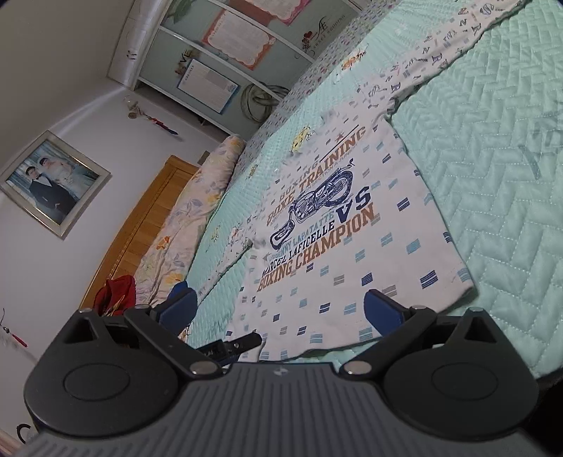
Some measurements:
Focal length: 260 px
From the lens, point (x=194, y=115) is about 9ft away.
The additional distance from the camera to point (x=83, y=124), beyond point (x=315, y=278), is 5ft.
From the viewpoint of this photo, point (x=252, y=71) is 8ft away.
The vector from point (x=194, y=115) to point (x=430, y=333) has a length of 11ft.
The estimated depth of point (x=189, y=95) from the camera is 8ft.
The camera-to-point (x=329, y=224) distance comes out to 1ft.
